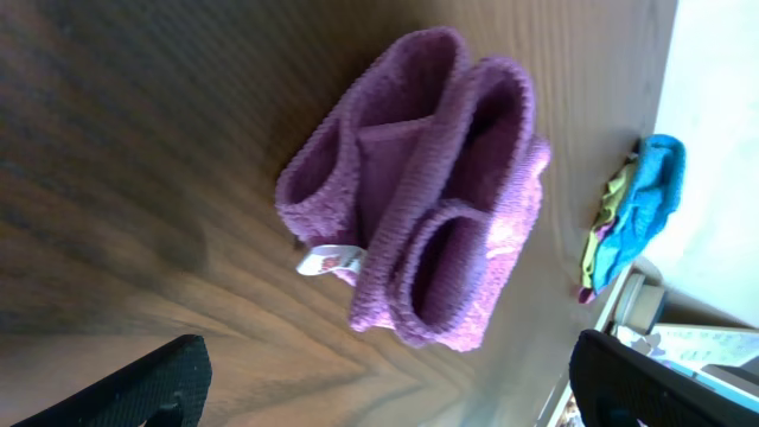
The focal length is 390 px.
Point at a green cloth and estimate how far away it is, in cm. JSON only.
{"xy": [612, 199], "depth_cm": 52.4}
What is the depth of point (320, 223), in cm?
12.1
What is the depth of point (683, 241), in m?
0.988
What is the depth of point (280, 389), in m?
0.165
